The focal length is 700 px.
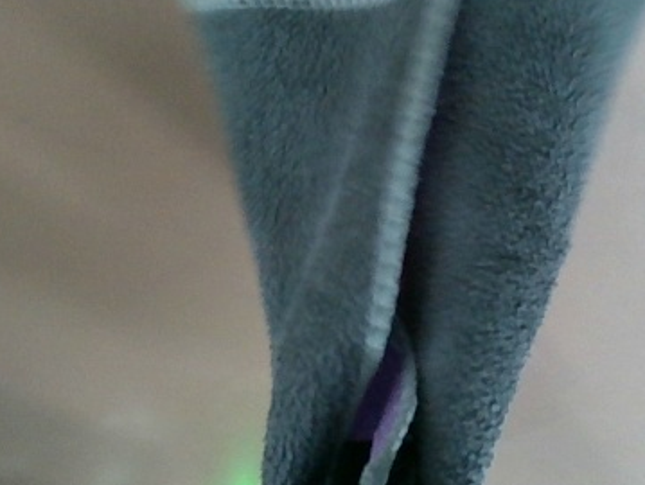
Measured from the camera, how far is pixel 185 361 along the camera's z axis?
0.624 metres

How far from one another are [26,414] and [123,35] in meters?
0.417

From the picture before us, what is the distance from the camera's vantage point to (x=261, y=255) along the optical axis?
0.636 feet

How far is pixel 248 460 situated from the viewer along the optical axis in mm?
765

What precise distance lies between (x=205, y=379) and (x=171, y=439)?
4.57 inches

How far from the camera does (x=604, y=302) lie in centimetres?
58.4

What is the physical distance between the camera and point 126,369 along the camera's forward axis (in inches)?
24.70

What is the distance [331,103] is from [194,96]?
0.848 feet

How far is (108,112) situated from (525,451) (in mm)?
602

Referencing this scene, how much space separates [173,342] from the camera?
60.1 cm

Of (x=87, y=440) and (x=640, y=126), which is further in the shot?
(x=87, y=440)

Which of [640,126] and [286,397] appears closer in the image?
[286,397]

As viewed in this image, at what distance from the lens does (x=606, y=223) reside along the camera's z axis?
51.2 cm

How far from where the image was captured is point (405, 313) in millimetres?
170

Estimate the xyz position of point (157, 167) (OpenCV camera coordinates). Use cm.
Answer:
(-10.4, -4.8, 46.5)

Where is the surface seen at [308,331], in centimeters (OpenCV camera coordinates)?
(-0.3, 2.1, 16.4)

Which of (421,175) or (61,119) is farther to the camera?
(61,119)

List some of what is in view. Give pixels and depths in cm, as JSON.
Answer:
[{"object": "towel", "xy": [433, 220], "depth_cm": 17.4}]
